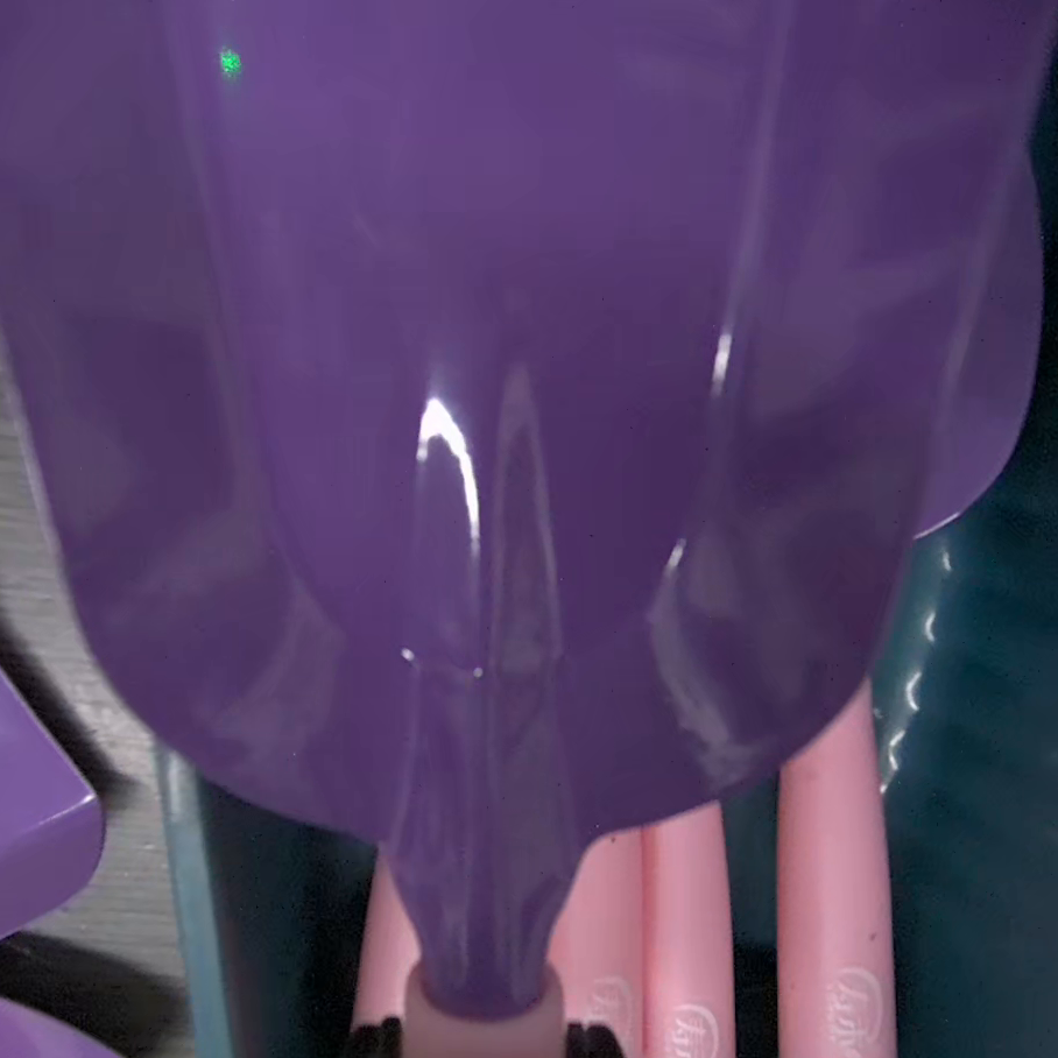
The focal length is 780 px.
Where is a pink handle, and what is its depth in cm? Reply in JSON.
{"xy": [838, 940], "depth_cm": 16.0}
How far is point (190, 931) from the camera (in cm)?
11.2
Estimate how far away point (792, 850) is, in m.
0.166
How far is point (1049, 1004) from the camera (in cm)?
15.3
